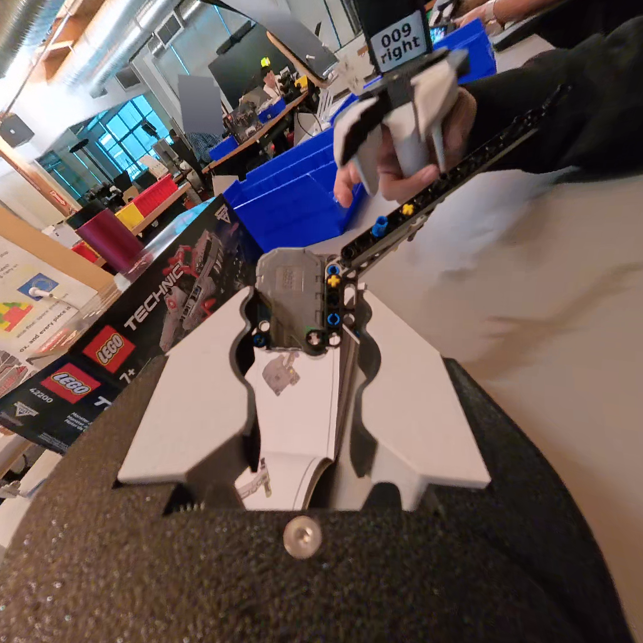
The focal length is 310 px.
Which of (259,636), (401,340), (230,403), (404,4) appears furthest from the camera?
(404,4)

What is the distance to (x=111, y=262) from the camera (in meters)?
0.47

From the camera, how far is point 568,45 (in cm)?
76.7

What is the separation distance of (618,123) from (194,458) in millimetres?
360

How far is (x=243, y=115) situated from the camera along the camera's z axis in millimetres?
3017

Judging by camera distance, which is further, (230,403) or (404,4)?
(404,4)

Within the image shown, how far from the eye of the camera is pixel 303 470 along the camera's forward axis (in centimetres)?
19.7

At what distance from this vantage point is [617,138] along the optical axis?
25.5 centimetres

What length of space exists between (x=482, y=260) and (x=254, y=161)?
12.063 feet

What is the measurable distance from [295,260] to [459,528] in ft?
0.37

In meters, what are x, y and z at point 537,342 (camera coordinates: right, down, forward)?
(0.142, 0.015, 0.213)

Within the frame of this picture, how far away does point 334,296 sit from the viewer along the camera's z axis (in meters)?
0.14

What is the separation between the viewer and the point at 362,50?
219.6 cm

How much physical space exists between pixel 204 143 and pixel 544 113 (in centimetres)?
379.1

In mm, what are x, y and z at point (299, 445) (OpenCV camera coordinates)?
(-18, 95, 234)

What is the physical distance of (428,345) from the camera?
10.1cm

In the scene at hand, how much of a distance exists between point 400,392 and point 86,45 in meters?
7.51

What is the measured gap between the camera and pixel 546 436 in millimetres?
173

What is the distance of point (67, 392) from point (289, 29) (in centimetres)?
125.6

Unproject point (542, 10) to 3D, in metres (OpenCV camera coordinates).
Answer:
(0.494, -0.699, 0.738)

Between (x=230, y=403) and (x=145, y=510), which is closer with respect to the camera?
(x=145, y=510)

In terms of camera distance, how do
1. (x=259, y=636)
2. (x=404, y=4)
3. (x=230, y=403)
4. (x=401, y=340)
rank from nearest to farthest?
(x=259, y=636) → (x=230, y=403) → (x=401, y=340) → (x=404, y=4)

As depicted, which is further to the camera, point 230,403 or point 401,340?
point 401,340
